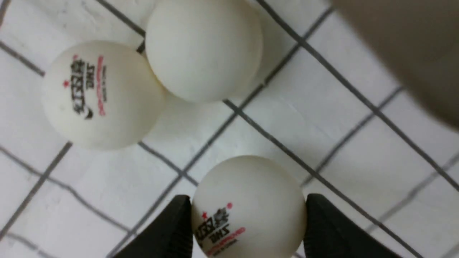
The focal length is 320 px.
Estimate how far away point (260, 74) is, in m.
0.140
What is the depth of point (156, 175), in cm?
15.3
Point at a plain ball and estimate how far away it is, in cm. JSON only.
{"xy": [202, 50], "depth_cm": 10.2}
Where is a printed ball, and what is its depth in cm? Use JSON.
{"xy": [100, 95], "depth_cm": 10.1}
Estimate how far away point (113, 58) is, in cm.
10.5
